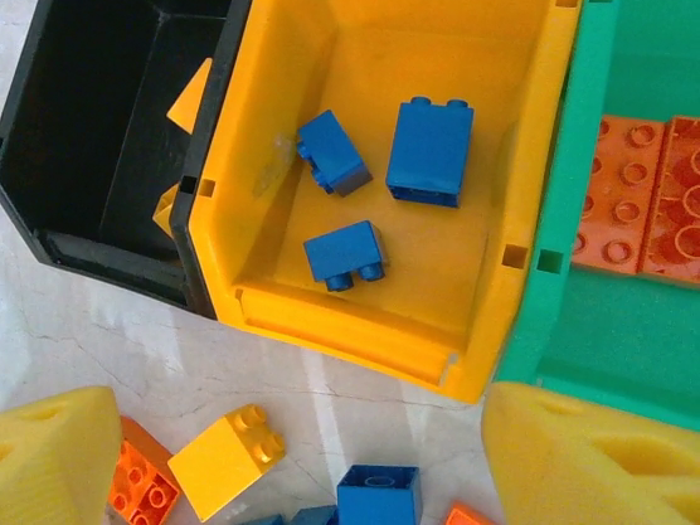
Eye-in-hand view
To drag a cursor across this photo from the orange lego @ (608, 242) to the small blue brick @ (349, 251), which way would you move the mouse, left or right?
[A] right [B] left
[B] left
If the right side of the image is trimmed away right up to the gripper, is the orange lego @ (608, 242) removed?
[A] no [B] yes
[B] yes
